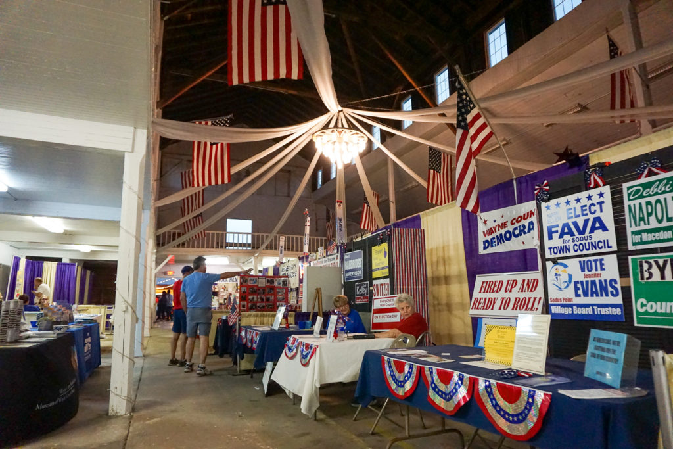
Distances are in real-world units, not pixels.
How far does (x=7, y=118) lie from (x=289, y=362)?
12.6ft

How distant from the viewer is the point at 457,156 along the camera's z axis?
3834 mm

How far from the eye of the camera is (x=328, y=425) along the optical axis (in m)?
3.57

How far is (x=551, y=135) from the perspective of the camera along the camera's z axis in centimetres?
910

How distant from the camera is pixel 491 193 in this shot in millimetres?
4824

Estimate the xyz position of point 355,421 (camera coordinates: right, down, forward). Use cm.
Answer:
(18, 182, 370)

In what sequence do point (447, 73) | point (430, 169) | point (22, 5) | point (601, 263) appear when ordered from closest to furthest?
point (22, 5) < point (601, 263) < point (430, 169) < point (447, 73)

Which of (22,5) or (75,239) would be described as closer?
(22,5)

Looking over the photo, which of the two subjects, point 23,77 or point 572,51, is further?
point 572,51

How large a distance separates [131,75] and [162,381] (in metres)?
4.01

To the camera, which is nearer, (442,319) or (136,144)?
(136,144)

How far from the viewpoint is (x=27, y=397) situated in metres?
3.15

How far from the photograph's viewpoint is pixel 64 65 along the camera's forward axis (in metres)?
3.47

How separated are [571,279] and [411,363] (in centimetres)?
207

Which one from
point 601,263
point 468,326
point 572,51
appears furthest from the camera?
point 572,51

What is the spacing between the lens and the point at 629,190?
10.5 ft

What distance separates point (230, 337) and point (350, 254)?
287 centimetres

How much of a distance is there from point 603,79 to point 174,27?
9659 millimetres

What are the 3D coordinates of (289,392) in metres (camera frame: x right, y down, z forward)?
(-0.50, 1.77, 4.23)

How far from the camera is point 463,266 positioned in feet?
18.2

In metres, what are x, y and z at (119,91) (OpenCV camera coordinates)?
(-2.09, -1.28, 3.86)

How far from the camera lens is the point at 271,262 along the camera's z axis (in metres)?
20.2

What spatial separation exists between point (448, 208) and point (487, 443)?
3.49 metres
